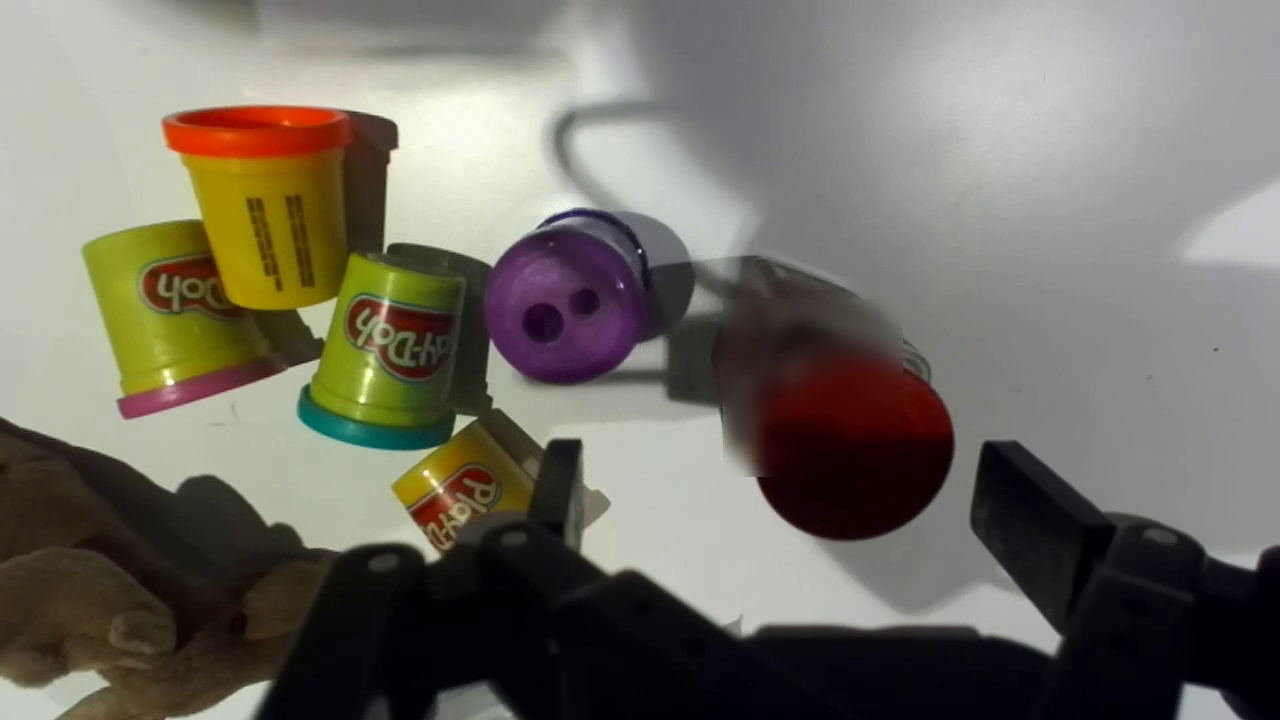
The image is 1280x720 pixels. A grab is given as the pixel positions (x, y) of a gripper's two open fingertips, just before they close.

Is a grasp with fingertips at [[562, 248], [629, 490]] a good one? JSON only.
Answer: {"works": false, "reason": "finger_hits_object"}

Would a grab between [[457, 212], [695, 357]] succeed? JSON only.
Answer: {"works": false, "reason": "blocked"}

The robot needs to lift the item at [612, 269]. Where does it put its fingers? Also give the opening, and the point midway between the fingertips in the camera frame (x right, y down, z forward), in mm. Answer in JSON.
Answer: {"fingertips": [[541, 394], [602, 168]], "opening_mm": 76, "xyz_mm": [-23, -25, 232]}

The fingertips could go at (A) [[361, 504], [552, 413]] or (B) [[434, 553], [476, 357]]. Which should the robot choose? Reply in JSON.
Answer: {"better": "A", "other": "slips"}

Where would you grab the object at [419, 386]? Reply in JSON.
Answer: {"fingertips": [[321, 337], [547, 472]]}

